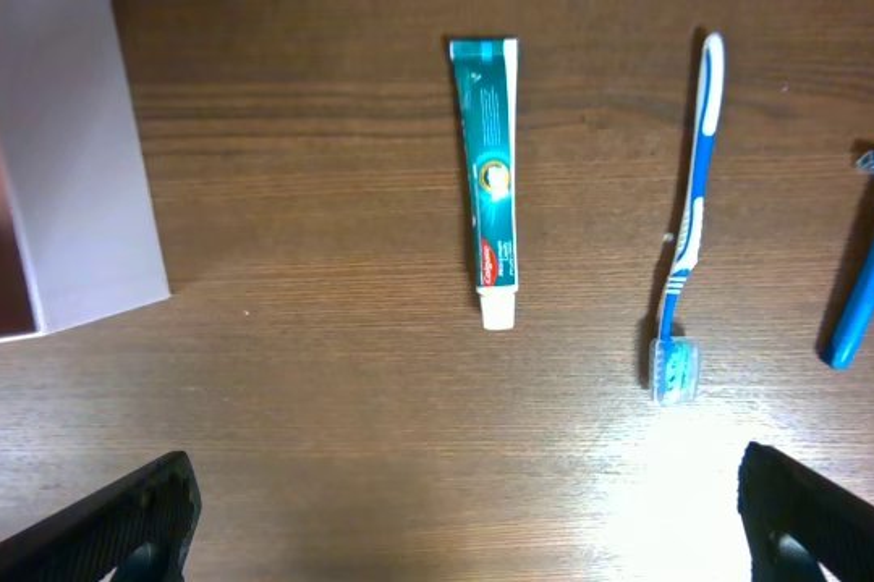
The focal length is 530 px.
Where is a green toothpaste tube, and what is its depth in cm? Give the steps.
Position in the image: (483, 59)
Edge pixels: (483, 39), (483, 324)
Size in the image = 324 - 39 = 285 px
Physical size ≈ 14.5 cm
Depth = focal length · physical size / size in the image = 530 · 14.5 / 285 = 27.0 cm
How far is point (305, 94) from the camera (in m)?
0.28
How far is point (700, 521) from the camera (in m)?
0.31
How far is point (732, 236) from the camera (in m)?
0.28
